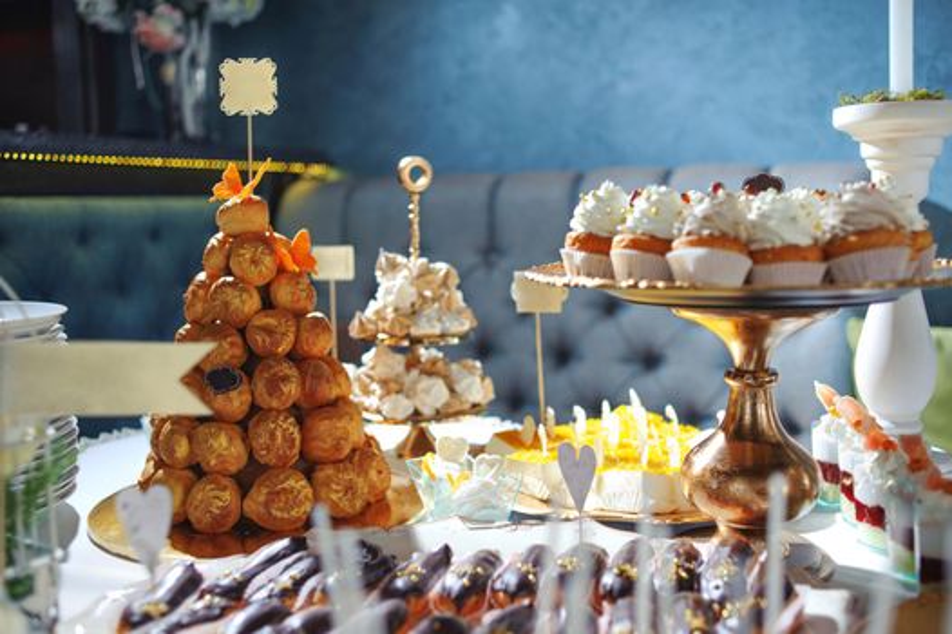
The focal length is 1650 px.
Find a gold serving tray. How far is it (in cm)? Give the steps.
Pixel: (243, 537)
Opposite edges: (91, 540), (420, 508)
Size in pixels = sqrt((420 - 91)^2 + (540 - 508)^2) = 331 px
Real size ≈ 32.3 cm
Distance = focal length * real size / size in pixels = 1650 * 32.3 / 331 = 161.0 cm
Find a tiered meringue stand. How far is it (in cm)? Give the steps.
Pixel: (418, 435)
Opposite edges: (415, 156), (415, 457)
Size in pixels = 457 - 156 = 301 px
Real size ≈ 37.7 cm
Distance = focal length * real size / size in pixels = 1650 * 37.7 / 301 = 206.7 cm
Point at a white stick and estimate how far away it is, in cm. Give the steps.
Pixel: (326, 551)
Opposite edges: (319, 504), (339, 624)
Size in pixels = sqrt((339 - 319)^2 + (624 - 504)^2) = 122 px
Real size ≈ 8.7 cm
Distance = focal length * real size / size in pixels = 1650 * 8.7 / 122 = 117.7 cm
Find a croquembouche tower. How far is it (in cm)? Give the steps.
Pixel: (263, 386)
Opposite edges: (234, 165), (274, 528)
Size in pixels = sqrt((274 - 234)^2 + (528 - 165)^2) = 365 px
Real size ≈ 36.0 cm
Distance = focal length * real size / size in pixels = 1650 * 36.0 / 365 = 162.7 cm
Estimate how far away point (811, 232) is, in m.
1.505
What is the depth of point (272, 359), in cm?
163.5
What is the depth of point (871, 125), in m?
1.665
